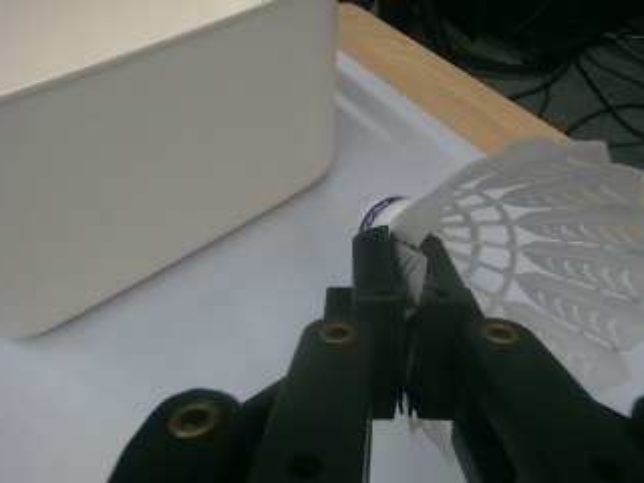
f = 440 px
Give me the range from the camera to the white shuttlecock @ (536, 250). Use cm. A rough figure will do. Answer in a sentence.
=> The distance between the lens and the white shuttlecock @ (536, 250) is 15 cm.
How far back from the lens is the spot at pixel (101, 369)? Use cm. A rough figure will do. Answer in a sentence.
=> The spot at pixel (101, 369) sits 25 cm from the camera.
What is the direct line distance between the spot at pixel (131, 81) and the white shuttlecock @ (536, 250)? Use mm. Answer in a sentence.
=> Between the spot at pixel (131, 81) and the white shuttlecock @ (536, 250), the distance is 170 mm.
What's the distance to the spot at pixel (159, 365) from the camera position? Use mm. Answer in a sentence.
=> The distance between the lens and the spot at pixel (159, 365) is 253 mm.
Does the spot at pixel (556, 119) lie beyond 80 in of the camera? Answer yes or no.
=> no
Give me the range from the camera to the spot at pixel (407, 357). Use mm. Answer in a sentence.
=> From where the picture was taken, the spot at pixel (407, 357) is about 83 mm away.
